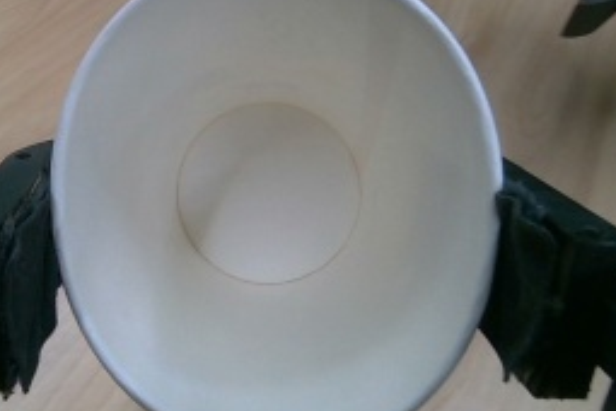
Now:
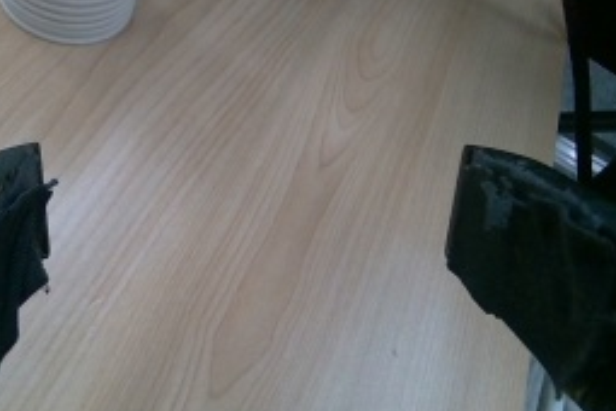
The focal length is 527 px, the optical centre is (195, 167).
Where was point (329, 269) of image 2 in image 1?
hidden
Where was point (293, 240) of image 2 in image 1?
hidden
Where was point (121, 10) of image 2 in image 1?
hidden
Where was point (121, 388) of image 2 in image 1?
hidden
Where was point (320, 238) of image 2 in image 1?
hidden
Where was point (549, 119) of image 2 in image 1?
out of view
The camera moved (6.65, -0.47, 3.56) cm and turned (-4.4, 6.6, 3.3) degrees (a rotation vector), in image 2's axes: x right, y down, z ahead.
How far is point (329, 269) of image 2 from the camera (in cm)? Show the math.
Same point in image 1: hidden, so can't triangulate
Depth by eye ≈ 24.1 cm
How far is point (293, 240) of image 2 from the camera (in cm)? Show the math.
Same point in image 1: hidden, so can't triangulate
Depth by eye ≈ 24.4 cm
